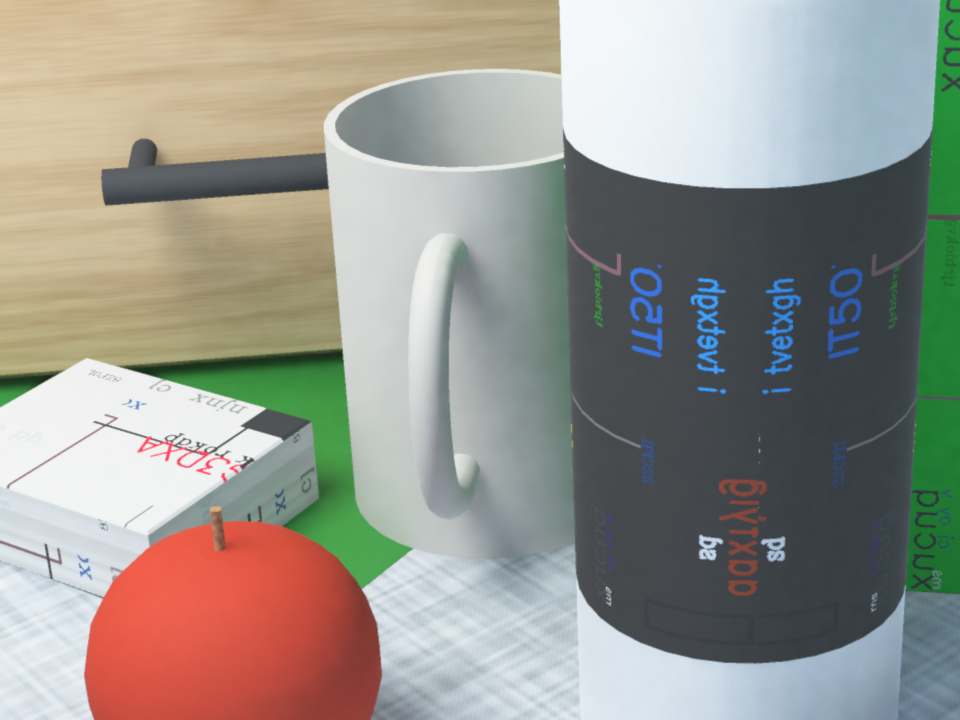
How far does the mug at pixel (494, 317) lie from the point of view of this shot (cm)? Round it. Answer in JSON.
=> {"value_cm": 51}
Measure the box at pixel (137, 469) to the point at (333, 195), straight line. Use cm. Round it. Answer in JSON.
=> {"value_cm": 9}
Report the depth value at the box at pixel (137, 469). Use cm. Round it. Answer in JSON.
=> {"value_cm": 54}
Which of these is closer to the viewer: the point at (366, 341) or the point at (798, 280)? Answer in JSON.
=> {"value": "point at (798, 280)"}
